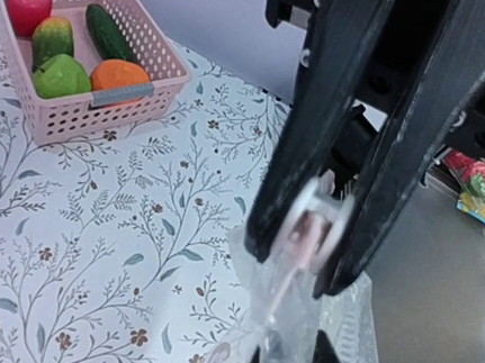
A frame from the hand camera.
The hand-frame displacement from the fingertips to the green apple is 25.5 centimeters left, 0.3 centimeters up and 29.9 centimeters forward.
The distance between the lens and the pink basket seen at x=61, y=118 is 36.8 centimeters.
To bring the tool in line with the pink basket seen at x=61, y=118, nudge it left.
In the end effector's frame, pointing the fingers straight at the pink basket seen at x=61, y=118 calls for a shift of 25.6 centimeters left and 4.0 centimeters down.
